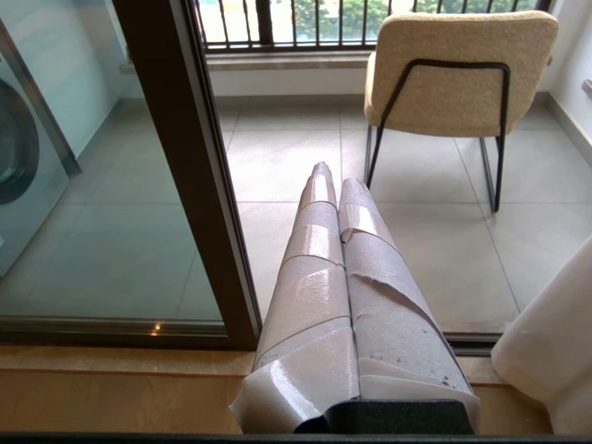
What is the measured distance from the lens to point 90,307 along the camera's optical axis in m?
1.215

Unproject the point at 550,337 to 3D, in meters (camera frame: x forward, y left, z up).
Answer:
(0.865, -0.568, -0.258)

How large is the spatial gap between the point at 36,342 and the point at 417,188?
1.619 metres

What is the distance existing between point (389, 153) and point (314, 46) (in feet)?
2.610

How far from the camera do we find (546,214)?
167.1 centimetres

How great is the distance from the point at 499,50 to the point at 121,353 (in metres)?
1.474

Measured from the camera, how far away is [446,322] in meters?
1.383

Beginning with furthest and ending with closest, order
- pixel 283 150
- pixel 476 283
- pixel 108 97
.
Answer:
pixel 283 150 → pixel 476 283 → pixel 108 97

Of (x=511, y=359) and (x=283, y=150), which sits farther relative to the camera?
(x=283, y=150)

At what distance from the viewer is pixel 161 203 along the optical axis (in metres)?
0.834

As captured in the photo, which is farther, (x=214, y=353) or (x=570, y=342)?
(x=214, y=353)

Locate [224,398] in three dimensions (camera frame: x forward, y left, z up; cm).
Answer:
(117.5, 21.7, -53.0)

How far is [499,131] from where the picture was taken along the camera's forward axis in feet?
4.367

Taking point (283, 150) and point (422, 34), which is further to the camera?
point (283, 150)

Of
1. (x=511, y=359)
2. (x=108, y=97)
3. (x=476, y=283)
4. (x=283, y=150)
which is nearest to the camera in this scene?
(x=108, y=97)

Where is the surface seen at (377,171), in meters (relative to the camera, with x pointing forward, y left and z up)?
(1.923, -0.393, 0.241)

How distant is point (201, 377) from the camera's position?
1227 mm

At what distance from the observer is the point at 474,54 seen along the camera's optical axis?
1.123 metres

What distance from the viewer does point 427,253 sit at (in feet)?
5.209

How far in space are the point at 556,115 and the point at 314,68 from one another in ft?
4.371

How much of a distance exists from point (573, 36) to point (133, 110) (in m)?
2.176

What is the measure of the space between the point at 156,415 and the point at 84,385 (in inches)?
10.68

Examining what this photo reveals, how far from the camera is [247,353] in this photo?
1277 mm
